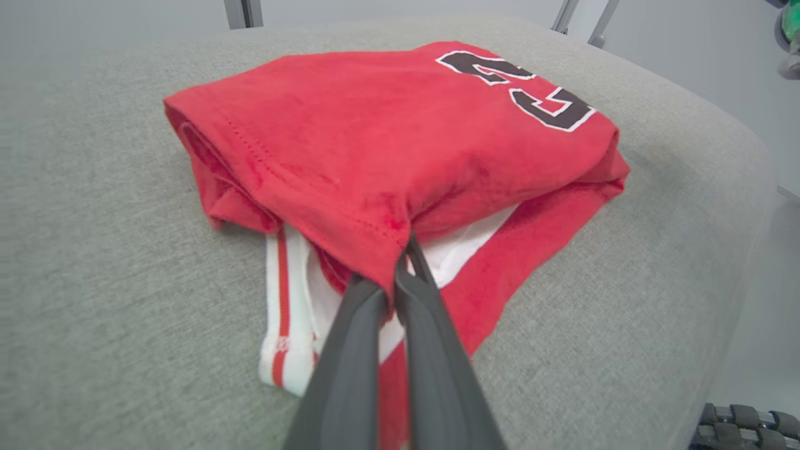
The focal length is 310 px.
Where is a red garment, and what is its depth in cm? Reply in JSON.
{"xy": [357, 144], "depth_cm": 12.5}
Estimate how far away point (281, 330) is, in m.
0.106
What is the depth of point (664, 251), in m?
0.176
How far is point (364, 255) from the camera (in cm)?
8.8
